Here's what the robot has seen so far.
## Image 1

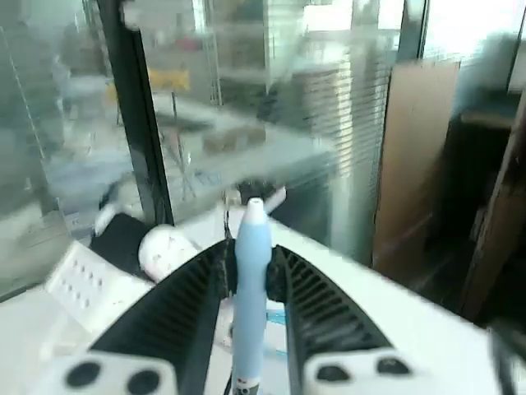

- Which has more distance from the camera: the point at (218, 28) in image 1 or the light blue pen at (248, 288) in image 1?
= point at (218, 28) in image 1
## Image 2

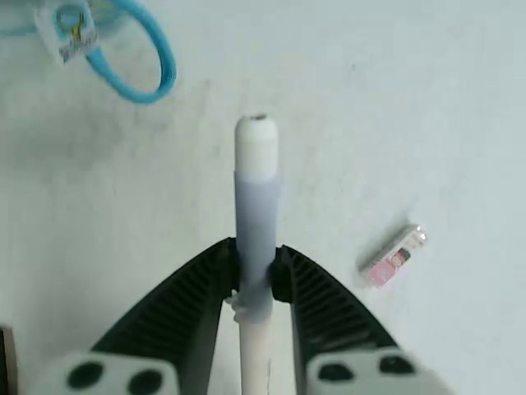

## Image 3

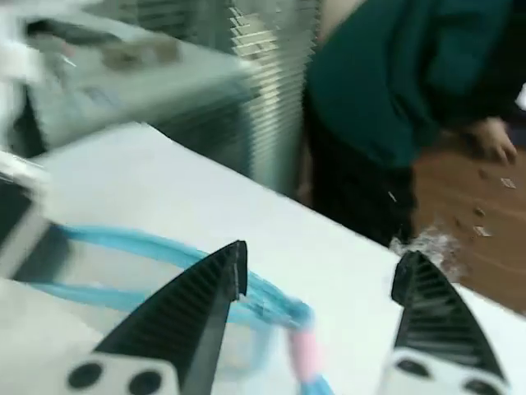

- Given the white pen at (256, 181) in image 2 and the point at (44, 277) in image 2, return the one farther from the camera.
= point at (44, 277) in image 2
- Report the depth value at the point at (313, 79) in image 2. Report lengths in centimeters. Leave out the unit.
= 31
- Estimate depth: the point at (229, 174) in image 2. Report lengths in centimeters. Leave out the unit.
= 30
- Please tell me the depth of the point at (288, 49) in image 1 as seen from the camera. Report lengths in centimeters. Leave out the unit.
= 94
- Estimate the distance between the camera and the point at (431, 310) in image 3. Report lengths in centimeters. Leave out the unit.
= 9
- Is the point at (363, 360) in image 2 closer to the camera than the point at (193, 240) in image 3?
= yes
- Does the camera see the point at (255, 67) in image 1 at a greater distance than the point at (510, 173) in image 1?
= no
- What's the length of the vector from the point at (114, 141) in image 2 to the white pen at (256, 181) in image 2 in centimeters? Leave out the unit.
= 22
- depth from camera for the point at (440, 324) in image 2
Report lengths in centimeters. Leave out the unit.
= 30
